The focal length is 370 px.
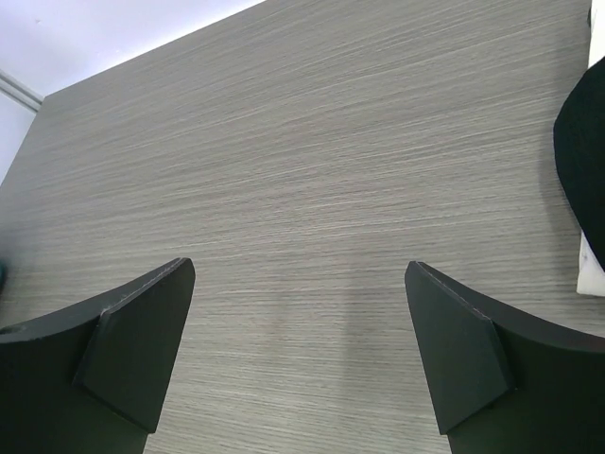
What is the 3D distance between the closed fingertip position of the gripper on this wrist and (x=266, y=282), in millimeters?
179

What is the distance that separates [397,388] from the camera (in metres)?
0.241

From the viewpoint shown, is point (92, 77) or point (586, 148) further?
point (92, 77)

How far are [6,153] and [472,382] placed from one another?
93.8 centimetres

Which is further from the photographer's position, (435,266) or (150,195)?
(150,195)

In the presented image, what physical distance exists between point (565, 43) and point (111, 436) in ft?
1.223

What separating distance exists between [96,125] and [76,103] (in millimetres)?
131

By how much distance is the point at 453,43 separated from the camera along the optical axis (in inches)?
13.19

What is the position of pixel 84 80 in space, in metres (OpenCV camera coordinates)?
(-0.424, -0.282, 0.709)

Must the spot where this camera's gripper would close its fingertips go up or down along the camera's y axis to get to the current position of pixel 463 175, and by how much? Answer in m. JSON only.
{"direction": "up", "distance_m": 0.057}

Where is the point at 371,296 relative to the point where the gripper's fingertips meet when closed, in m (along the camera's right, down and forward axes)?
(0.053, 0.034, 0.125)

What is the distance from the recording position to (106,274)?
16.92 inches

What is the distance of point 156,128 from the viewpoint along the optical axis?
0.512m

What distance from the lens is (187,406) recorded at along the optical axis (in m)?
0.307

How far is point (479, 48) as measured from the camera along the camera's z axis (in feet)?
1.047

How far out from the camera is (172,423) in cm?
30.8

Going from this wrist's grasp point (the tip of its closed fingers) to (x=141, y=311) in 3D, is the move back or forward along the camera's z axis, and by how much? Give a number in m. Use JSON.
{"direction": "back", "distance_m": 0.045}

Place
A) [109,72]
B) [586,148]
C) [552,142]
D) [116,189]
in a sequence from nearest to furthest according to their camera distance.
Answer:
[586,148]
[552,142]
[116,189]
[109,72]

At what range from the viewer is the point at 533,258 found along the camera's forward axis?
0.235m

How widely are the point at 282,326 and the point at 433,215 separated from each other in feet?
0.481

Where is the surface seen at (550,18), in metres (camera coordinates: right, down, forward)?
(0.202, -0.170, 0.300)

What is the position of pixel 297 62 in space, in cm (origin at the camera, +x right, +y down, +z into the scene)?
(-0.8, -18.9, 42.7)

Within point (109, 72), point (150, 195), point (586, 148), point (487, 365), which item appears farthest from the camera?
point (109, 72)

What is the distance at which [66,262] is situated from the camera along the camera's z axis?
1.570 feet

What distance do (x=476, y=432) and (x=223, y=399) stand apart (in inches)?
9.75

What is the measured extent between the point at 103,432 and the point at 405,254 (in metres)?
0.227

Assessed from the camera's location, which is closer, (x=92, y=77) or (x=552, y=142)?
(x=552, y=142)
